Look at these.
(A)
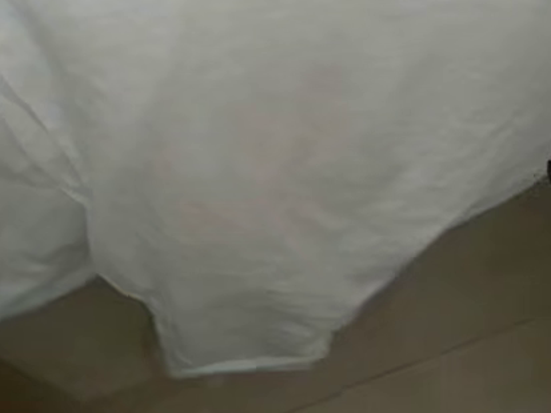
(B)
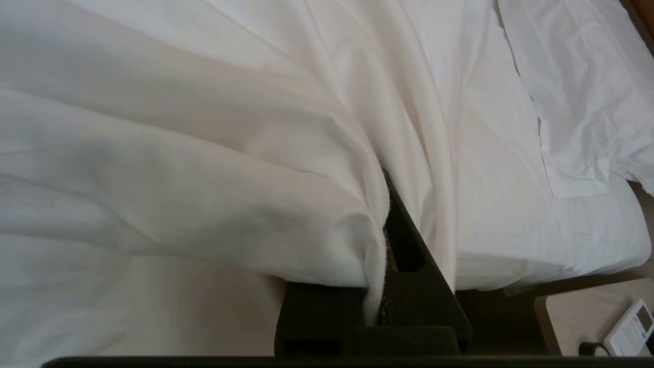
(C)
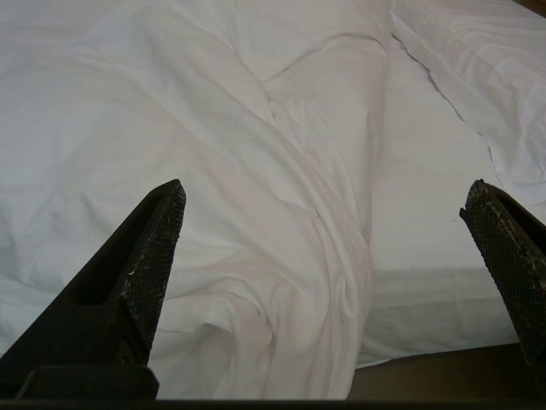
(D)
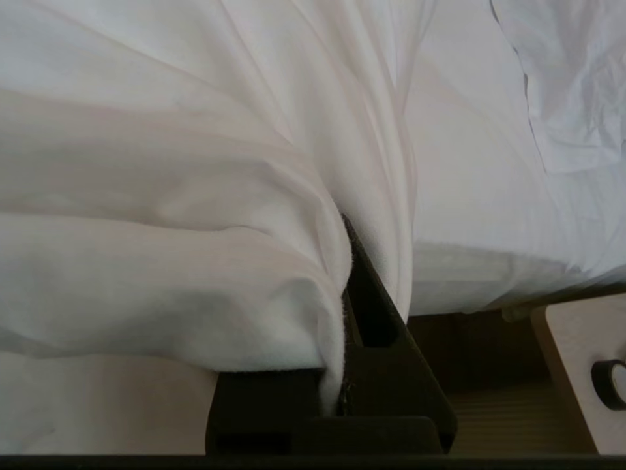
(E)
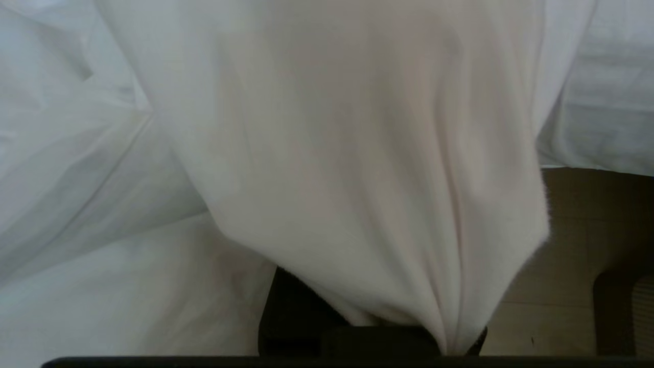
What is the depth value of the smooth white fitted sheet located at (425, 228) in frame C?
48.5 cm
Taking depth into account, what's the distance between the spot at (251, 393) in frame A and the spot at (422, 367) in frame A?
18.0 cm
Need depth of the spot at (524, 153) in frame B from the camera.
46.1 cm
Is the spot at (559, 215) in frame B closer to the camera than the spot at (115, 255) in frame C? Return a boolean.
false
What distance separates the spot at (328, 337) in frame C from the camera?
28.6 cm
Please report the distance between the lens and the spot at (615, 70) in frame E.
28.5 cm
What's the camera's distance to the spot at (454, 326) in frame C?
55.1 cm
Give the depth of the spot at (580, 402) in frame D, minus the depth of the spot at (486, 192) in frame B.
7.7 cm
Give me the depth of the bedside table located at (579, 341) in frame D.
51.9 cm
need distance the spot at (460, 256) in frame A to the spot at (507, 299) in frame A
6.4 cm
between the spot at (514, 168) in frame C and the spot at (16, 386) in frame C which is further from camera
the spot at (514, 168) in frame C
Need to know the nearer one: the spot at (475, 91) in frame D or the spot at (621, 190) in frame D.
the spot at (475, 91) in frame D
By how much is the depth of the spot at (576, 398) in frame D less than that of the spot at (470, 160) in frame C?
9.6 cm
